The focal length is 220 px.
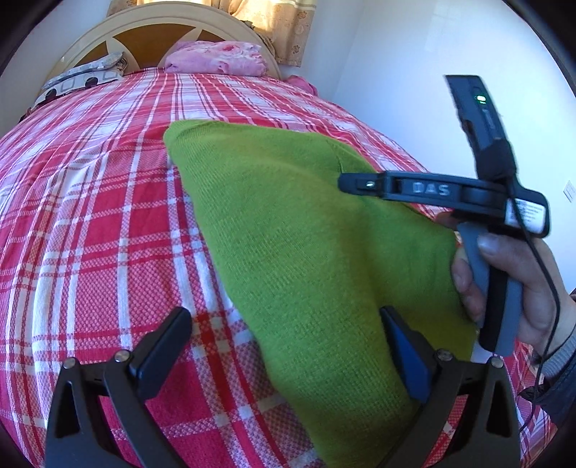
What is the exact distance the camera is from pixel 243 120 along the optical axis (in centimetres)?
31.7

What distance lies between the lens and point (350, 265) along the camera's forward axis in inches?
4.26

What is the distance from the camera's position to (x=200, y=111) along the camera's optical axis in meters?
0.340

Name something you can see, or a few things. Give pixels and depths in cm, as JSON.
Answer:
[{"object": "green knitted garment", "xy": [306, 252], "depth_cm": 10.6}]

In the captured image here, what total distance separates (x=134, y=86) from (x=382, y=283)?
924 millimetres

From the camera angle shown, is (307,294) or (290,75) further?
(290,75)

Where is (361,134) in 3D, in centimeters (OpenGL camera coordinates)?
(19.2, 26.7, -45.5)

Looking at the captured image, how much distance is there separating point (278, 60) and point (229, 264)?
71.47 inches

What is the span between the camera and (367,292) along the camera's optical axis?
103 mm

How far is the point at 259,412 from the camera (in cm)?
8.5

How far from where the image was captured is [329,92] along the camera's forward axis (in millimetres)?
1648

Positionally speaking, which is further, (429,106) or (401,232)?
(429,106)

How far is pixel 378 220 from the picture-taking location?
154mm

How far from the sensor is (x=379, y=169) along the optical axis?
1.113 ft

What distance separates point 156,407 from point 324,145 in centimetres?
24.4

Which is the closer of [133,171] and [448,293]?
[448,293]

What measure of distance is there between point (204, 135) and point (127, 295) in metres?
0.142

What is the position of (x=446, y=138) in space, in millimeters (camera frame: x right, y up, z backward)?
(1039, 676, -976)
